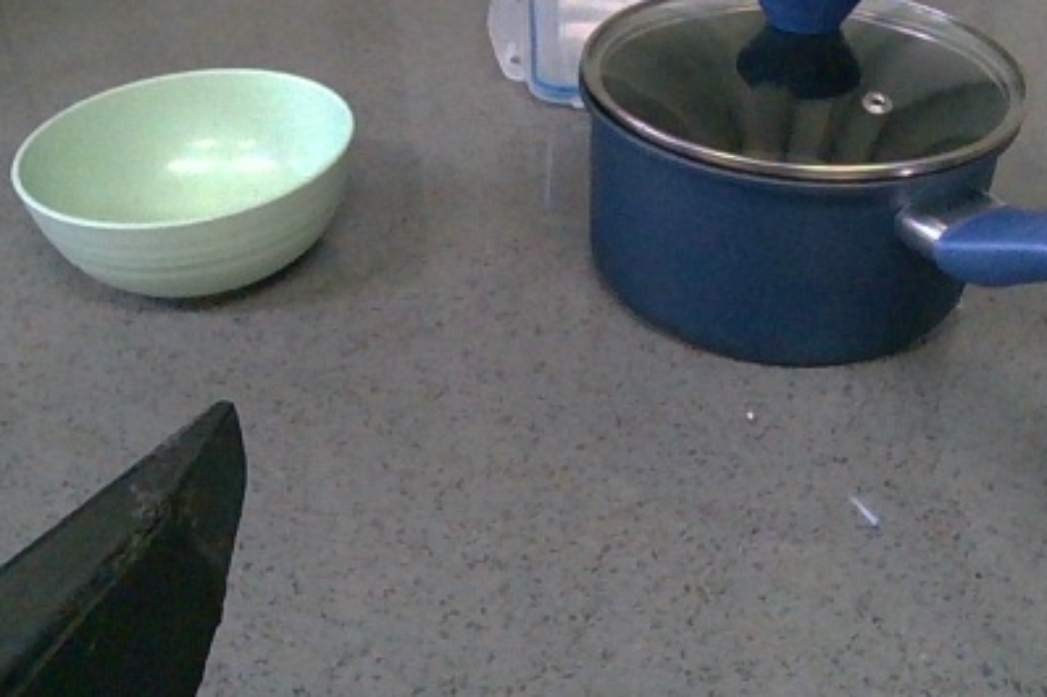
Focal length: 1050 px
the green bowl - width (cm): 13
